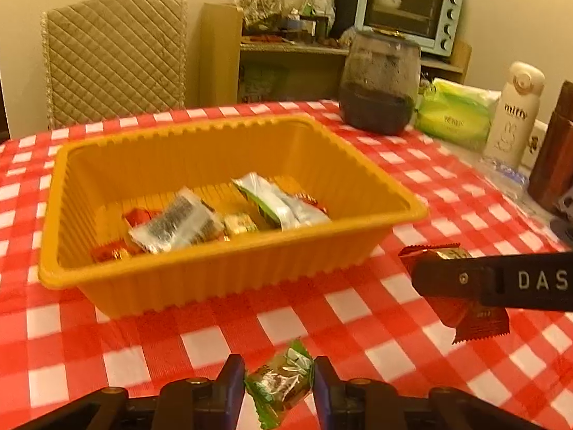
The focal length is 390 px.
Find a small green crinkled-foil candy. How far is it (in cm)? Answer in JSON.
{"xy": [279, 387], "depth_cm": 14.0}
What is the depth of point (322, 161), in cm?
37.8
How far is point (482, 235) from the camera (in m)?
0.384
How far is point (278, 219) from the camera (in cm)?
32.1
